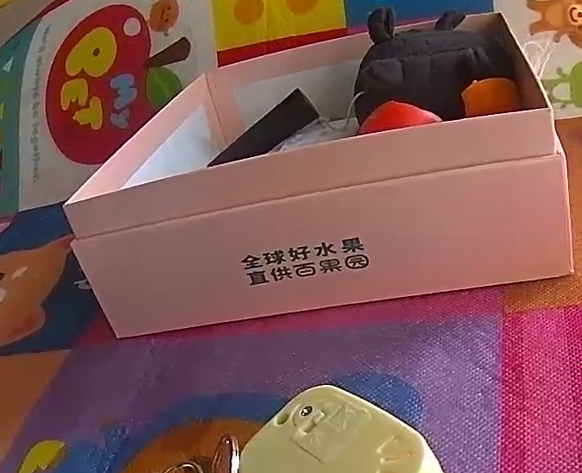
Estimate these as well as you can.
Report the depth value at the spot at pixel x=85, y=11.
519mm
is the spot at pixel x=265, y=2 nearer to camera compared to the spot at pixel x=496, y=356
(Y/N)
N
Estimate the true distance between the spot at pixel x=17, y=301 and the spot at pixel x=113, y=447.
182mm
